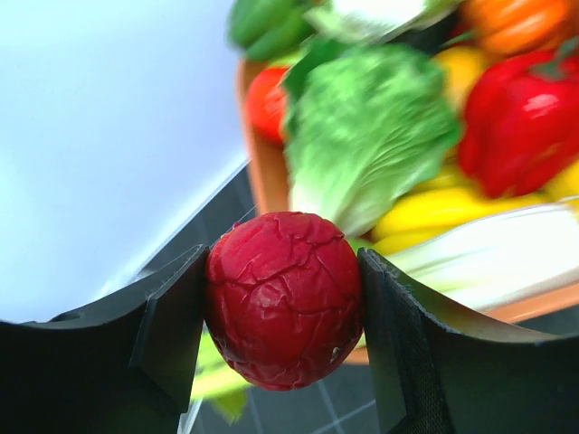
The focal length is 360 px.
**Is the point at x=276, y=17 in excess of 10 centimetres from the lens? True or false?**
true

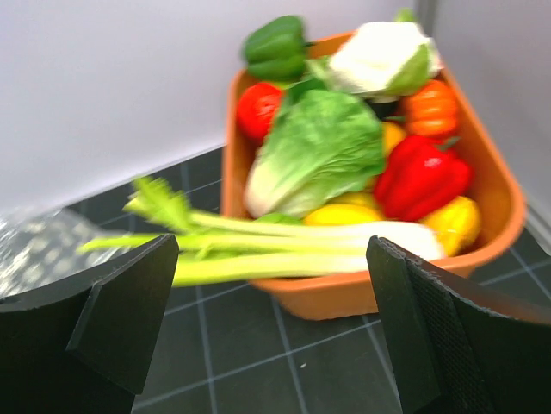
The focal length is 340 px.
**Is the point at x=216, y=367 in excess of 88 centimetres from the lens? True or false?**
false

